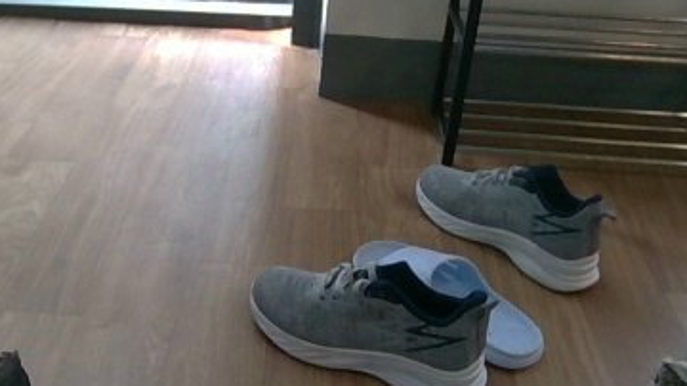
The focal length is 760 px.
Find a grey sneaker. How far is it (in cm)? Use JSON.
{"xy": [521, 209], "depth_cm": 89.9}
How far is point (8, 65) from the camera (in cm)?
147.6
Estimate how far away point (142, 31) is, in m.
1.637
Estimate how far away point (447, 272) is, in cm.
73.7
